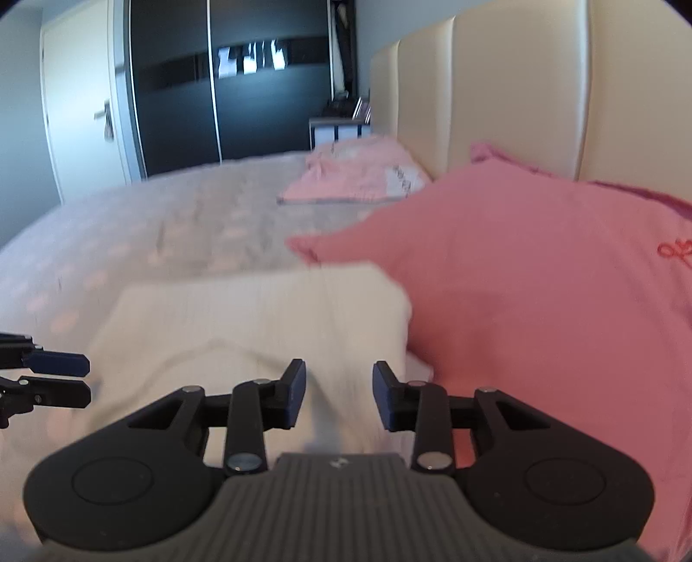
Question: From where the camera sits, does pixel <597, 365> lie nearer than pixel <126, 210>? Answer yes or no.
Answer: Yes.

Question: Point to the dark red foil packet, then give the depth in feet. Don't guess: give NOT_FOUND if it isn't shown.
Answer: NOT_FOUND

